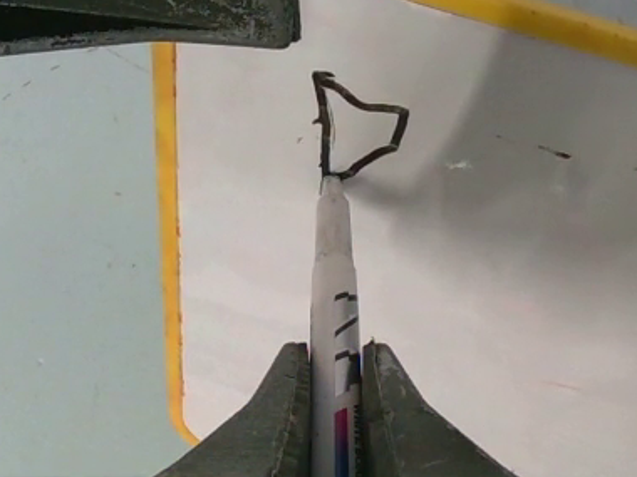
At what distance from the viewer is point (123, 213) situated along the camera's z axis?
332 millimetres

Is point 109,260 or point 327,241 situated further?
point 109,260

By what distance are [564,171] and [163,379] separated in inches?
8.37

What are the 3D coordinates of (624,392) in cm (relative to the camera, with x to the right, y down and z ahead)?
(9.2, 4.6, 21.1)

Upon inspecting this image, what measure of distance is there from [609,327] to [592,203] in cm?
4.4

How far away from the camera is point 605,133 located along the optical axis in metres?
0.16

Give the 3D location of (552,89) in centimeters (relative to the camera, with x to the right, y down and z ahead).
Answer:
(5.0, -3.2, 15.4)

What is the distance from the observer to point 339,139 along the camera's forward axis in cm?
18.1

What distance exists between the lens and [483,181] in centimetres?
17.7

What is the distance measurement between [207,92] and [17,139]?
19.7 centimetres

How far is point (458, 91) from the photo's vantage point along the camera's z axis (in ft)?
0.53

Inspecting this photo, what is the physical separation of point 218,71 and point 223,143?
21 millimetres

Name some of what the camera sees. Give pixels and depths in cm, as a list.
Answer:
- marker (331, 246): 16.2 cm
- whiteboard (632, 305): 18.9 cm

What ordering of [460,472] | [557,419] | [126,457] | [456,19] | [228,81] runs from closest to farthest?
[460,472] < [456,19] < [228,81] < [557,419] < [126,457]

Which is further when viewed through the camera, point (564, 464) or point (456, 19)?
point (564, 464)

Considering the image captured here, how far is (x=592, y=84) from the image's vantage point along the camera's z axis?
0.15 m

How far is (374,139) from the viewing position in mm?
178

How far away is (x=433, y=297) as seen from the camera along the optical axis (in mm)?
208
